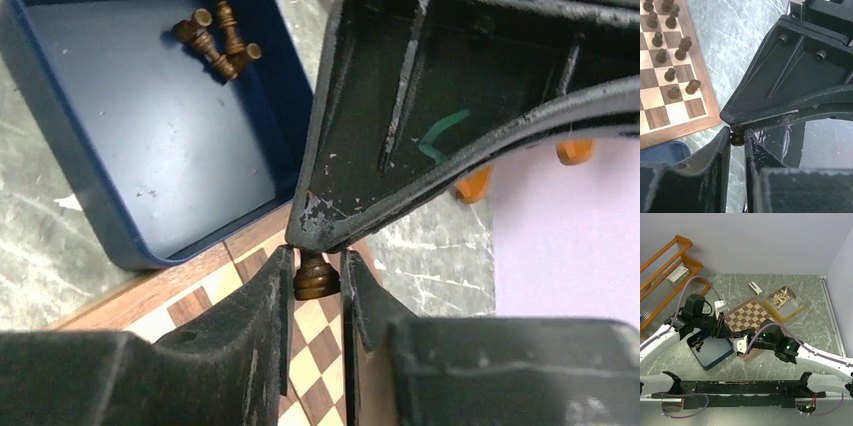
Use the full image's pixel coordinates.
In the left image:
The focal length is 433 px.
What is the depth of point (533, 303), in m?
0.633
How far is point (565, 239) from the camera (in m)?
0.622
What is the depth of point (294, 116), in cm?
38.4
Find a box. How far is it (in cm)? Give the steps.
Pixel: (147, 117)
Endpoints: (48, 143), (282, 19)
Apparent size = sqrt((282 - 48)^2 + (143 - 19)^2) = 265 px
True size: about 19.6 cm
Depth = focal length * true size / apparent size = 433 * 19.6 / 265 = 32.0 cm
